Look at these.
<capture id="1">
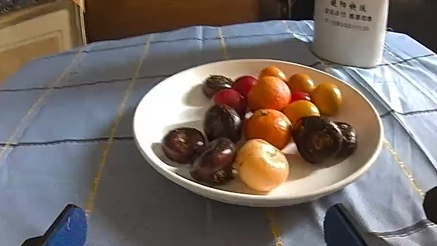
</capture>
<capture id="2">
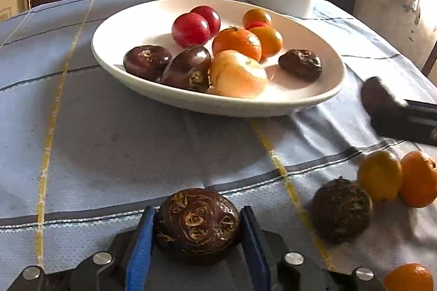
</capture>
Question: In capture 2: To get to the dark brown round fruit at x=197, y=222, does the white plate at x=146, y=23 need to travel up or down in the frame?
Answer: Down.

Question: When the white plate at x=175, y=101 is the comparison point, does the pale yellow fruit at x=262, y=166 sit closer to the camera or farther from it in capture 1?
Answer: Closer.

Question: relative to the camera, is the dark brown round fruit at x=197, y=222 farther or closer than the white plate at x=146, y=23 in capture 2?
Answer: Closer.

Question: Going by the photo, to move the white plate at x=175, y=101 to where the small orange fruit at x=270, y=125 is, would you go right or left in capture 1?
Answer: Right.

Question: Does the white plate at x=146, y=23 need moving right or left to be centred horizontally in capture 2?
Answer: Right.

